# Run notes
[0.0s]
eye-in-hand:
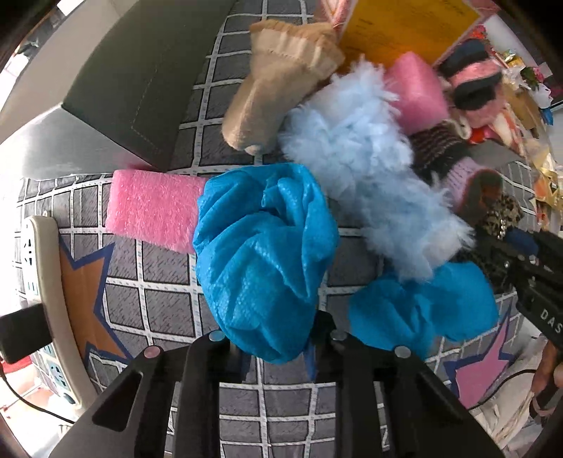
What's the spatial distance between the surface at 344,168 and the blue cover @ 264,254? 7.3 cm
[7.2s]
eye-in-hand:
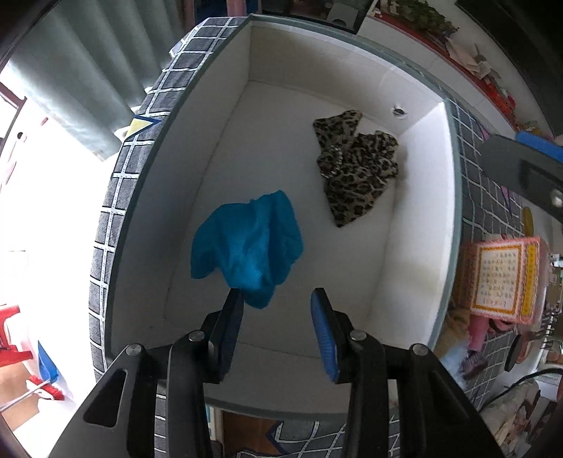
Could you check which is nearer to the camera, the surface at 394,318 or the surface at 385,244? the surface at 394,318
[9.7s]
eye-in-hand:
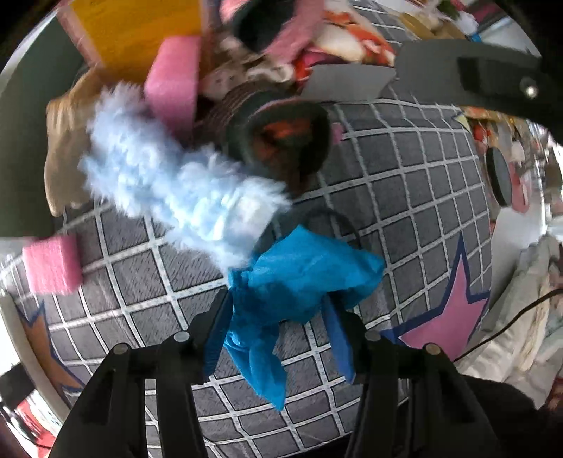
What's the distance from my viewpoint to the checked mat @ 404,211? 16.7 cm
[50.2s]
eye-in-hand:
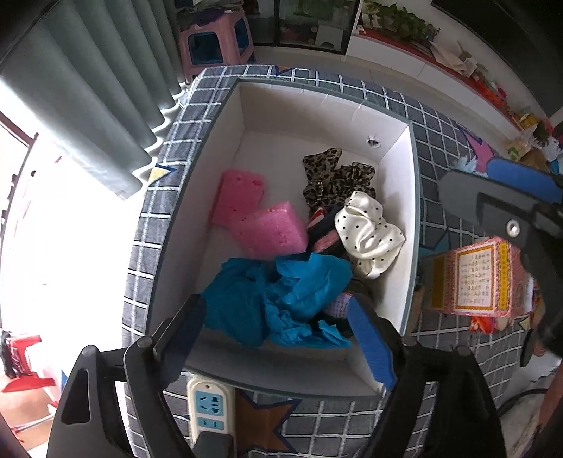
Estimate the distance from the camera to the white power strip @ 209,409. 17.7 cm
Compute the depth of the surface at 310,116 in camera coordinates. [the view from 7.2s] 20.2 cm
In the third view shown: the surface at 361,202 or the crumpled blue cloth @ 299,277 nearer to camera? the crumpled blue cloth @ 299,277
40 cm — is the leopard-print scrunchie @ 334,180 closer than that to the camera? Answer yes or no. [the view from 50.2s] yes
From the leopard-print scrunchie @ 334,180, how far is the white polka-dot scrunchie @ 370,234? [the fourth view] 9.5 cm
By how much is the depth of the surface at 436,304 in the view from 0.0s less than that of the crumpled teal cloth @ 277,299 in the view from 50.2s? 7.8 cm
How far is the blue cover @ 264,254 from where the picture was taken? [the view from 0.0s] 6.6 cm
